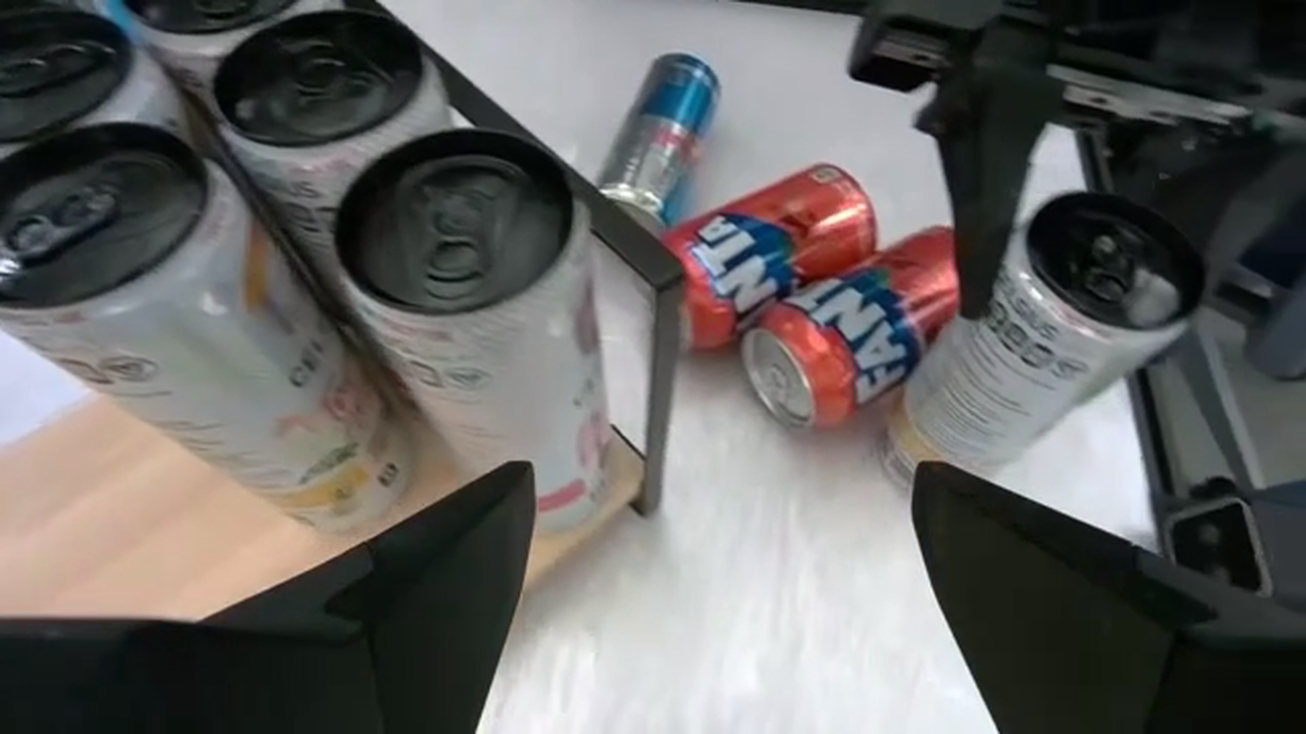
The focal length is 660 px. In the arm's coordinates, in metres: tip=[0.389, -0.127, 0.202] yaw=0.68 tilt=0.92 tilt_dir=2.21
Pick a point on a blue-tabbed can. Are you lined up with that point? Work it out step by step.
Blue-tabbed can: at (660, 139)
Going straight down, the gripper lands at: (660, 673)
Gap right in the picture ≈ -0.003 m
Gap up in the picture ≈ 0.278 m
Picture right, in the arm's axes = (cos(yaw), sin(yaw)) = (cos(0.68), sin(0.68)) = (0.778, 0.629)
Picture up, in the arm's axes = (-sin(yaw), cos(yaw)) = (-0.629, 0.778)
Move = gap right × picture right + gap up × picture up = -0.003 × (0.778, 0.629) + 0.278 × (-0.629, 0.778) = (-0.177, 0.214) m
Goal = tip + move = (0.389, -0.127) + (-0.177, 0.214) = (0.212, 0.087) m
Distance to move = √((-0.177)² + 0.214²) = 0.278 m
Lined up (within 0.02 m)? 0.278 ≥ 0.02, so no
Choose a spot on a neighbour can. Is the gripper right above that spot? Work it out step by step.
Neighbour can: at (1098, 284)
Going straight down, the gripper lands at: (660, 673)
Gap right in the picture ≈ 0.124 m
Gap up in the picture ≈ 0.087 m
Picture right, in the arm's axes = (cos(yaw), sin(yaw)) = (cos(0.68), sin(0.68)) = (0.778, 0.629)
Picture up, in the arm's axes = (-sin(yaw), cos(yaw)) = (-0.629, 0.778)
Move = gap right × picture right + gap up × picture up = 0.124 × (0.778, 0.629) + 0.087 × (-0.629, 0.778) = (0.042, 0.146) m
Goal = tip + move = (0.389, -0.127) + (0.042, 0.146) = (0.431, 0.019) m
Distance to move = √(0.042² + 0.146²) = 0.152 m
Lined up (within 0.02 m)? 0.152 ≥ 0.02, so no
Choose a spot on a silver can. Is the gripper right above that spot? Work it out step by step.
Silver can: at (156, 298)
Going straight down, the gripper lands at: (660, 673)
Gap right in the picture ≈ -0.118 m
Gap up in the picture ≈ 0.047 m
Picture right, in the arm's axes = (cos(yaw), sin(yaw)) = (cos(0.68), sin(0.68)) = (0.778, 0.629)
Picture up, in the arm's axes = (-sin(yaw), cos(yaw)) = (-0.629, 0.778)
Move = gap right × picture right + gap up × picture up = -0.118 × (0.778, 0.629) + 0.047 × (-0.629, 0.778) = (-0.121, -0.038) m
Goal = tip + move = (0.389, -0.127) + (-0.121, -0.038) = (0.268, -0.165) m
Distance to move = √((-0.121)² + (-0.038)²) = 0.127 m
Lined up (within 0.02 m)? 0.127 ≥ 0.02, so no
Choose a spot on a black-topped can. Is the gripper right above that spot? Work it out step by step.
Black-topped can: at (78, 78)
Going straight down, the gripper lands at: (660, 673)
Gap right in the picture ≈ -0.157 m
Gap up in the picture ≈ 0.109 m
Picture right, in the arm's axes = (cos(yaw), sin(yaw)) = (cos(0.68), sin(0.68)) = (0.778, 0.629)
Picture up, in the arm's axes = (-sin(yaw), cos(yaw)) = (-0.629, 0.778)
Move = gap right × picture right + gap up × picture up = -0.157 × (0.778, 0.629) + 0.109 × (-0.629, 0.778) = (-0.191, -0.014) m
Goal = tip + move = (0.389, -0.127) + (-0.191, -0.014) = (0.198, -0.141) m
Distance to move = √((-0.191)² + (-0.014)²) = 0.192 m
Lined up (within 0.02 m)? 0.192 ≥ 0.02, so no
